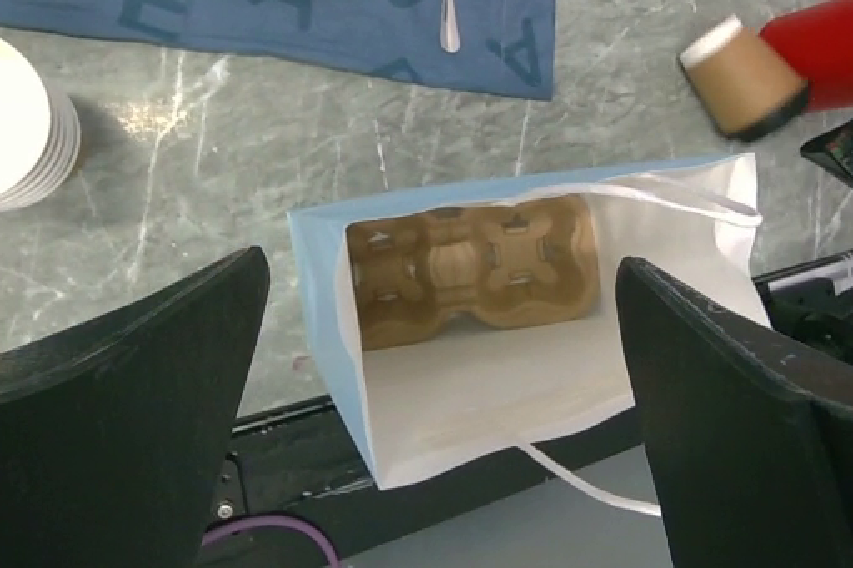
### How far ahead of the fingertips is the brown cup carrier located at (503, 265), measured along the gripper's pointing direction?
20.3 centimetres

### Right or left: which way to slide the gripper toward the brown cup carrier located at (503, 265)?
right

